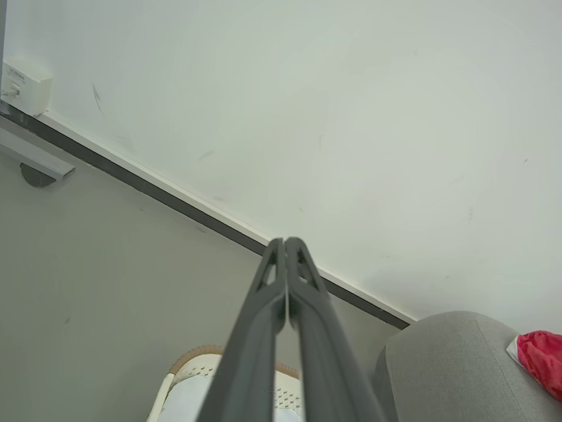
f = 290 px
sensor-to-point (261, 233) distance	79.4 cm
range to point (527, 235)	72.4 cm
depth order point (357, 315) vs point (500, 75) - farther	point (357, 315)
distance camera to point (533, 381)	45.9 cm
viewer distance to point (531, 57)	52.3 cm
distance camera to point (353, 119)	61.3 cm
